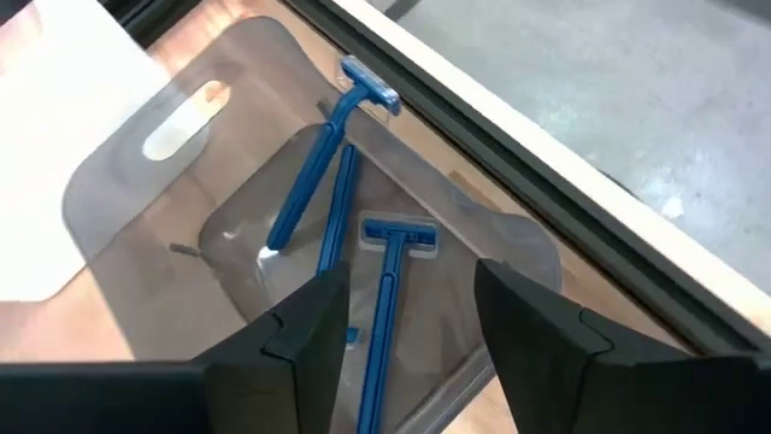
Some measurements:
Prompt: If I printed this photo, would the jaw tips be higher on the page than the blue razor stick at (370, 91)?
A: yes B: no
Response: B

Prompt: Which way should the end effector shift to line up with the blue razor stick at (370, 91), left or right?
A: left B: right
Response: A

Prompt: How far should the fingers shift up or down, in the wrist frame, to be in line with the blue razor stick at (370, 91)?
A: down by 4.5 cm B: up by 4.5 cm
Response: B

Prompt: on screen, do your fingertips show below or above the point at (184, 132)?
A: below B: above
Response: A

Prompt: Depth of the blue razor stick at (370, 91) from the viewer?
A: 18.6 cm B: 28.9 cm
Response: A

